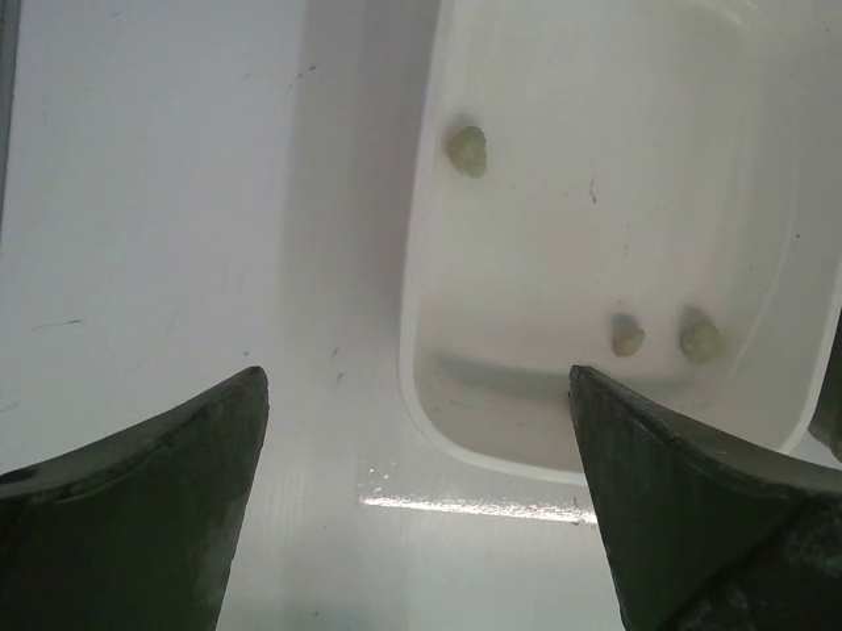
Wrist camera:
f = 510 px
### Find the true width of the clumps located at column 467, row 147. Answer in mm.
25 millimeters.

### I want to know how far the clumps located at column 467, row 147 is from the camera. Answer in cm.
33.8 centimeters.

